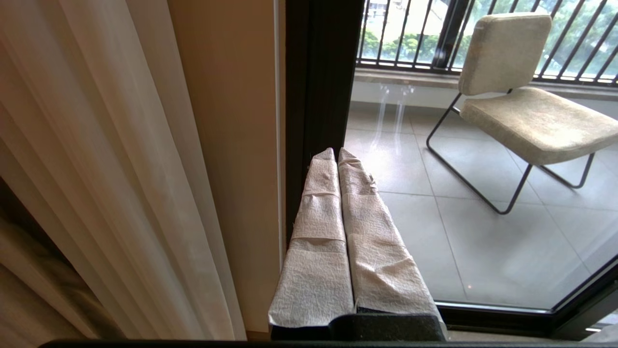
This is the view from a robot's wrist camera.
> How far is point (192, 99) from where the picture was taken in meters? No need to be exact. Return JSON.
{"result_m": 0.40}
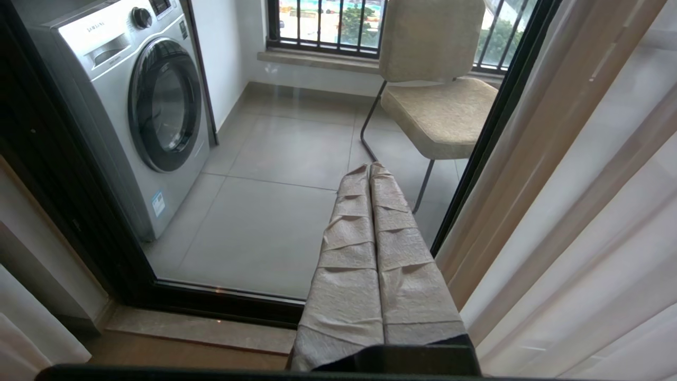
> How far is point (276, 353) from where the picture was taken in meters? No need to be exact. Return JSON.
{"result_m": 1.07}
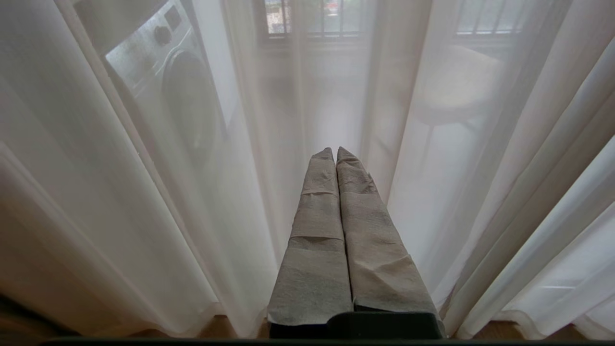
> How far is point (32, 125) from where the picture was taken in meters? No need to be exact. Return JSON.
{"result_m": 0.54}
